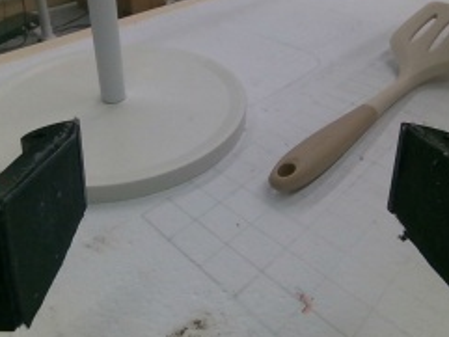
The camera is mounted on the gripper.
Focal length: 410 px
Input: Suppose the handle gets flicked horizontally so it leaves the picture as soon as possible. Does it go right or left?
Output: right
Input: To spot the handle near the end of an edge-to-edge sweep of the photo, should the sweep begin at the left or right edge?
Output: left
